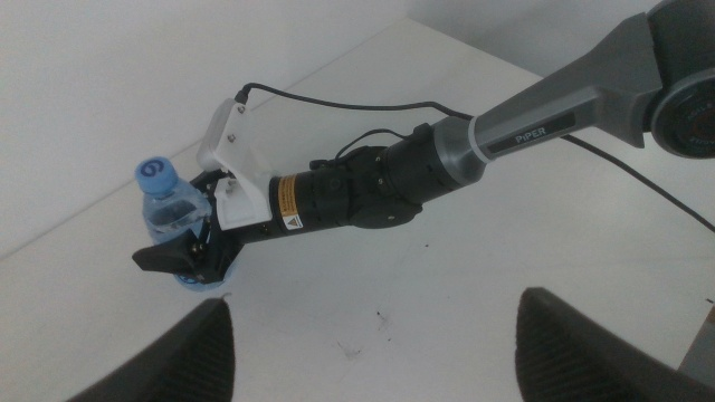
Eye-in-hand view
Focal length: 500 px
The left/right displacement of the bottle @ 173,218 relative to the tool tip is 164 mm left.
